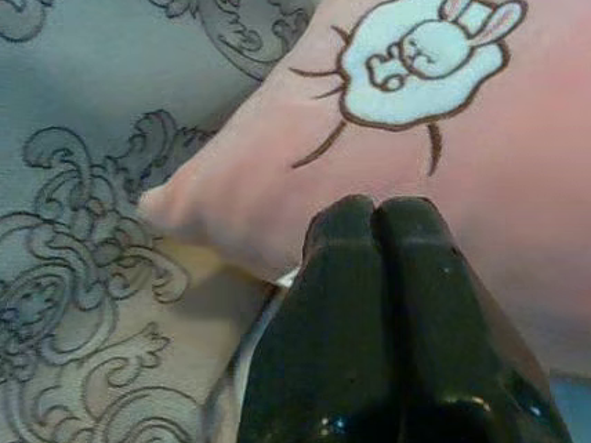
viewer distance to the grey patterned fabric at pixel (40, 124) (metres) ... 0.252
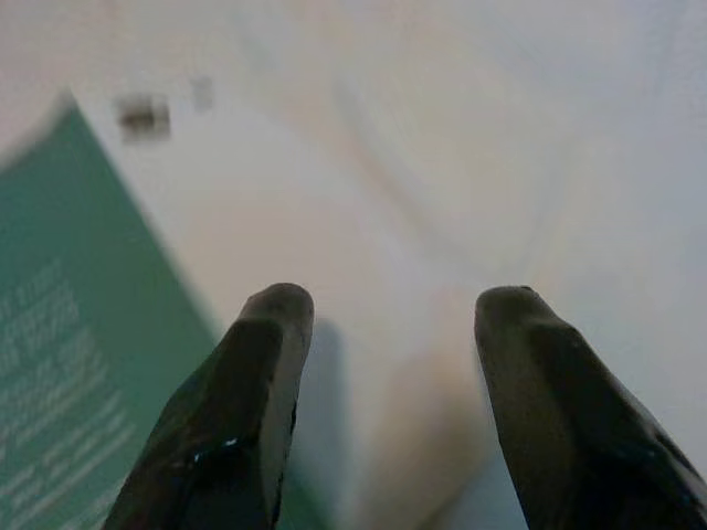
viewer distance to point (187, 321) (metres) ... 0.153
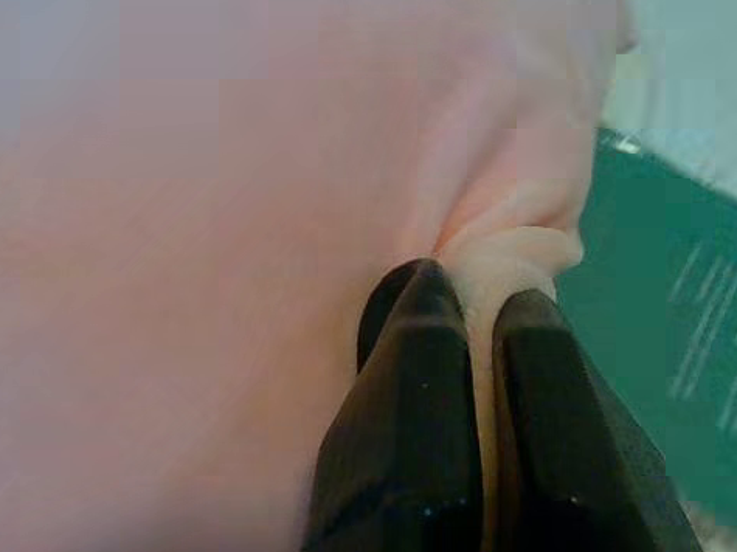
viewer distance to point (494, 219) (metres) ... 0.110
